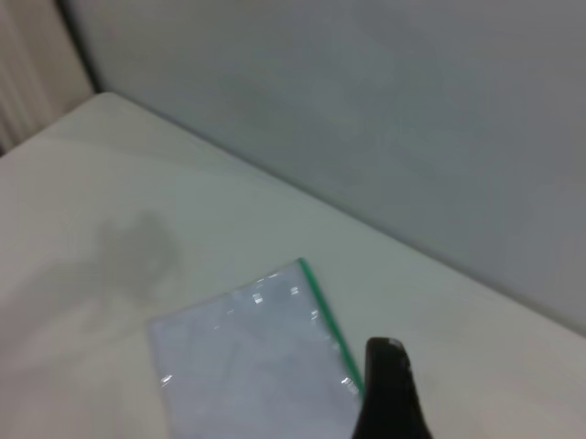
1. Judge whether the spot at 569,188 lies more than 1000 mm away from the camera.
Nope
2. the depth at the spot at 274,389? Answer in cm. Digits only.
68.3
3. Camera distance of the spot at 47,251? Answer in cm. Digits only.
83.5
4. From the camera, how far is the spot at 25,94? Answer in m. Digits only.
0.996
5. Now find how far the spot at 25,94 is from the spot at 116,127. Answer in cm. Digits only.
16.7
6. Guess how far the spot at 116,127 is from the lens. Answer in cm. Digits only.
101.1
